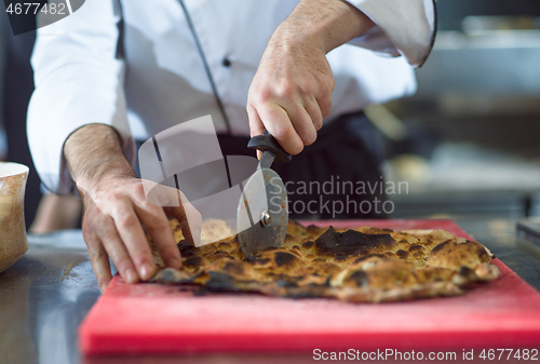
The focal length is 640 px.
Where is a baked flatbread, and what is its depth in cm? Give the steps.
Pixel: (336, 263)
Edge pixels: (154, 253), (498, 269)
Span in pixels = sqrt((498 - 154)^2 + (269 - 253)^2) = 344 px
Actual span ≈ 30.8 cm
Depth = focal length * actual span / span in pixels = 640 * 30.8 / 344 = 57.3 cm
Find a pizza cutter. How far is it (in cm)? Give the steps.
Pixel: (264, 200)
Edge pixels: (256, 253), (270, 134)
Span in pixels = sqrt((270 - 256)^2 + (253 - 134)^2) = 120 px
Actual span ≈ 11.6 cm
Depth = focal length * actual span / span in pixels = 640 * 11.6 / 120 = 61.9 cm
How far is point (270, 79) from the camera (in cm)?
64.4
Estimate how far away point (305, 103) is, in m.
0.65
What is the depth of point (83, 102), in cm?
78.3
